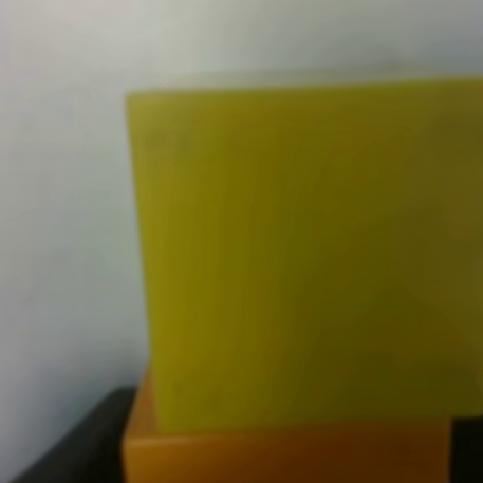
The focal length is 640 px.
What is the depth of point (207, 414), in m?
0.09
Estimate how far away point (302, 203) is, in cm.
7.7
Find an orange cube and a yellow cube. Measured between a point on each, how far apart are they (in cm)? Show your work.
Orange cube: pixel (289, 465), depth ≈ 9.1 cm
Yellow cube: pixel (320, 255), depth ≈ 8.0 cm
Difference across the image ≈ 3.0 cm
Depth difference = 9.1 - 8.0 = 1.1 cm
Distance = sqrt(difference across the image^2 + depth difference^2) = sqrt(3.0^2 + 1.1^2) = 3.2 cm
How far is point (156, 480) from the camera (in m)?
0.09
